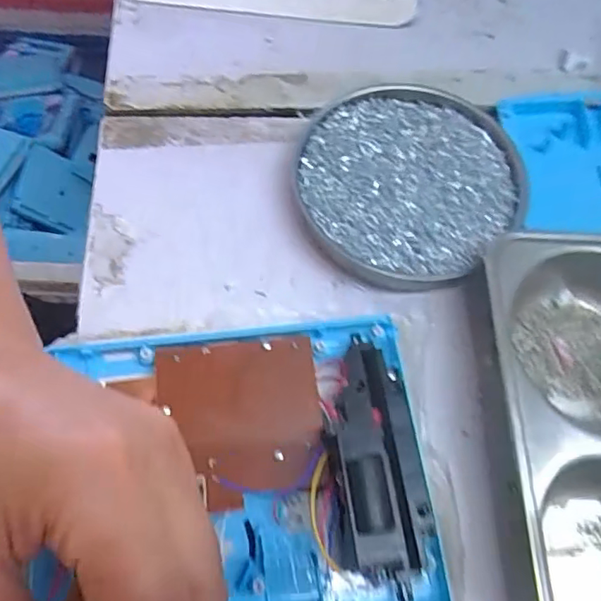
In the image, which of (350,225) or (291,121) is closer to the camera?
(350,225)

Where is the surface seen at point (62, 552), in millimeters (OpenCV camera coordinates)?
(-57, 60, 134)

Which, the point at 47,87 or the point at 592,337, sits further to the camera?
the point at 47,87

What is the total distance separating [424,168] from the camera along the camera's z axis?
348 millimetres

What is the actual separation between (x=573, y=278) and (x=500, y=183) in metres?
0.071

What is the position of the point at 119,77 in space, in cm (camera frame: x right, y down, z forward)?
(-12.1, -14.9, 37.5)

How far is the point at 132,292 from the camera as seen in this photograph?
0.318 m

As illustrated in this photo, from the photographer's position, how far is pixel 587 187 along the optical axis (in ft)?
1.152

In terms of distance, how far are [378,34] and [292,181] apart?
5.80 inches

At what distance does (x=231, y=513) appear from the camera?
23.7 centimetres

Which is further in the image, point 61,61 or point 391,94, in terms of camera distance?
point 61,61

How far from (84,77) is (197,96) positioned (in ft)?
3.257

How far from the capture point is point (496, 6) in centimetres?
42.3

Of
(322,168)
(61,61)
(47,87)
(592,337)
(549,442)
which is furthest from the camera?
(61,61)

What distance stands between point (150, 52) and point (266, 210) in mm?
149

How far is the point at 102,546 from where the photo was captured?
0.132 metres

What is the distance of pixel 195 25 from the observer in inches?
15.87

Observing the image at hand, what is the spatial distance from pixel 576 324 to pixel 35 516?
28.4cm

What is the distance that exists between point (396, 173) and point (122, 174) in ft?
0.560

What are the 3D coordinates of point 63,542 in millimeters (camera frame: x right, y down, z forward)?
(-57, 58, 134)

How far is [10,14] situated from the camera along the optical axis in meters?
1.196

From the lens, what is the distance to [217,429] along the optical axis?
0.248 m

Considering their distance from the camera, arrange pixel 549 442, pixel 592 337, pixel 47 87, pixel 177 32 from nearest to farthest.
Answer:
pixel 549 442
pixel 592 337
pixel 177 32
pixel 47 87
